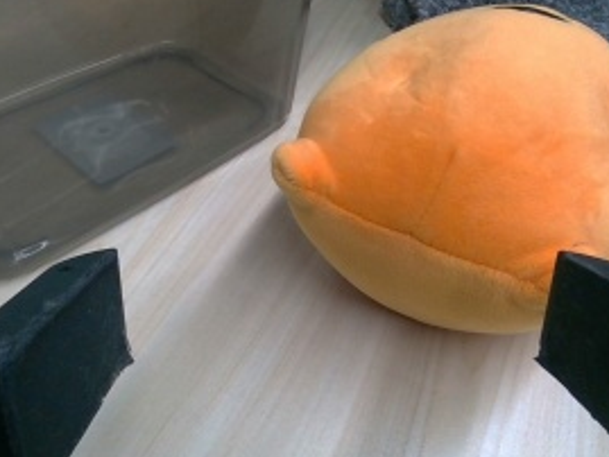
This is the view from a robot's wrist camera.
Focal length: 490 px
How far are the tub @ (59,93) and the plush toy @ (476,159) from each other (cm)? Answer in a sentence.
The 3D distance between the tub @ (59,93) and the plush toy @ (476,159) comes to 14.1 cm.

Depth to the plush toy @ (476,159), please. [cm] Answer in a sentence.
Relative to the camera, the plush toy @ (476,159) sits at a depth of 14.4 cm.

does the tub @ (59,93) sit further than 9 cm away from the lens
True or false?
true

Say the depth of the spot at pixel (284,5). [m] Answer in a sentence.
The spot at pixel (284,5) sits 0.228 m from the camera.

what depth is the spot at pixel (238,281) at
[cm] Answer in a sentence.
The spot at pixel (238,281) sits 21.3 cm from the camera.

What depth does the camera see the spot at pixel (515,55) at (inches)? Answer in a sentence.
Measured from the camera, the spot at pixel (515,55) is 6.2 in away.

